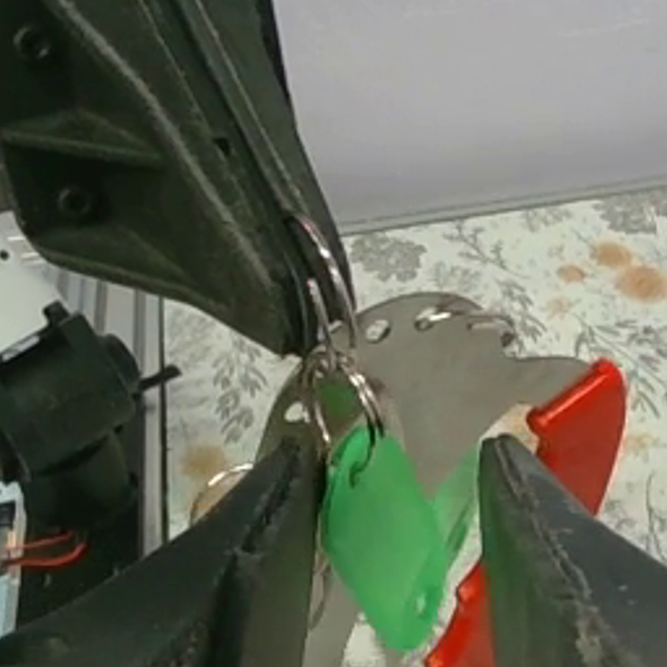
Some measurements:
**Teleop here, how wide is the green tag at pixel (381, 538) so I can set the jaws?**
Best guess: 1.7 cm.

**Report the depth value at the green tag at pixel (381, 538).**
The green tag at pixel (381, 538) sits about 15.4 cm away.

